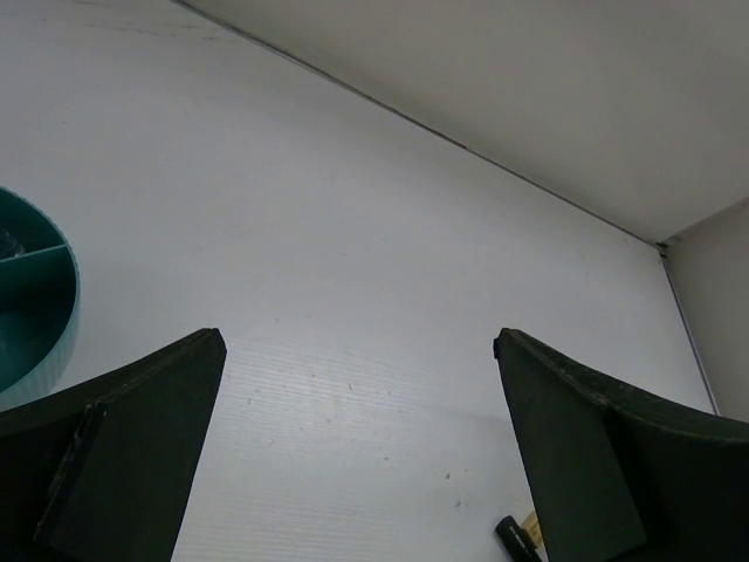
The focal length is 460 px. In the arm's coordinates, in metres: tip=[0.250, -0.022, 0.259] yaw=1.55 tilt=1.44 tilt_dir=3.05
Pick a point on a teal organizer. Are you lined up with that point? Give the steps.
Teal organizer: at (40, 281)
Where the gripper would land if lowered straight down: (201, 461)
Error right in the picture ≈ -0.126 m
Error up in the picture ≈ 0.085 m
Picture right, in the arm's axes = (cos(yaw), sin(yaw)) = (cos(1.55), sin(1.55)) = (0.021, 1.000)
Picture up, in the arm's axes = (-sin(yaw), cos(yaw)) = (-1.000, 0.021)
Move = error right × picture right + error up × picture up = -0.126 × (0.021, 1.000) + 0.085 × (-1.000, 0.021) = (-0.088, -0.124) m
New position = tip + move = (0.250, -0.022) + (-0.088, -0.124) = (0.162, -0.146) m
Length of the move = √((-0.088)² + (-0.124)²) = 0.152 m
Lined up (within 0.02 m)? 0.152 ≥ 0.02, so no
